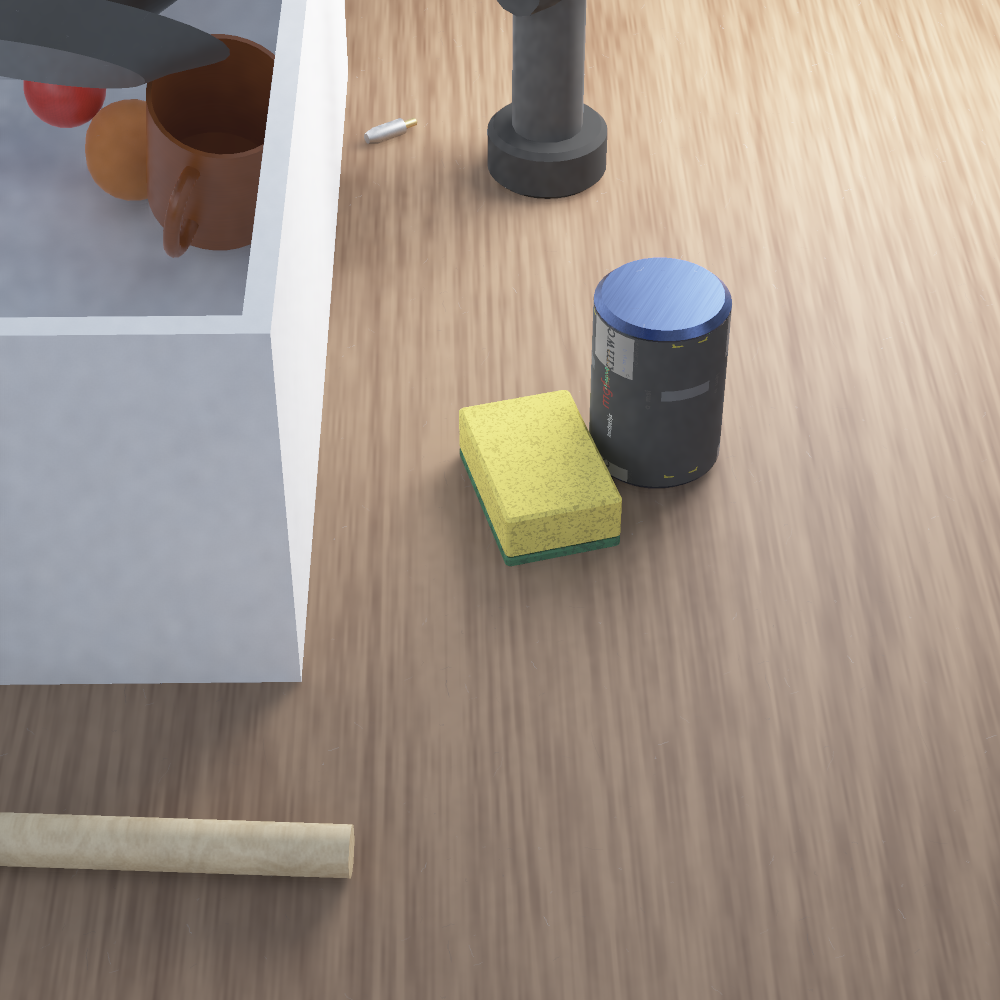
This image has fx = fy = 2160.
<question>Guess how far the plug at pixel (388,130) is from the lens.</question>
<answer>Maybe 1465 mm.</answer>
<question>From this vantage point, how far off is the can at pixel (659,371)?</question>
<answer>1143 mm, roughly.</answer>
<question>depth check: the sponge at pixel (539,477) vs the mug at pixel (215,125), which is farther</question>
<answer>The mug is farther.</answer>
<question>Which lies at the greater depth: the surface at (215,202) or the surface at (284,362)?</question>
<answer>The surface at (215,202), it's more distant.</answer>
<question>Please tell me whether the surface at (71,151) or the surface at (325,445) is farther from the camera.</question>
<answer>I think the surface at (71,151).</answer>
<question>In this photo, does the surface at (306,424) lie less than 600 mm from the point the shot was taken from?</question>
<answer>no</answer>
